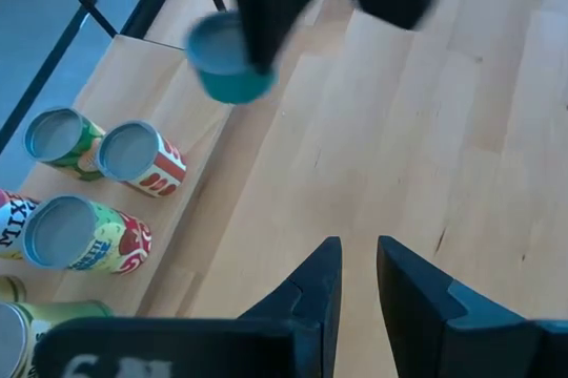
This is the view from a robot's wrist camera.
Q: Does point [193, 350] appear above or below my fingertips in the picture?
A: below
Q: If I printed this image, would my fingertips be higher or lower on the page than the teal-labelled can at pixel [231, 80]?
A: lower
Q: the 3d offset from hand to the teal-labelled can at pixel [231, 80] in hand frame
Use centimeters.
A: 7.7 cm left, then 4.8 cm up, then 15.7 cm forward
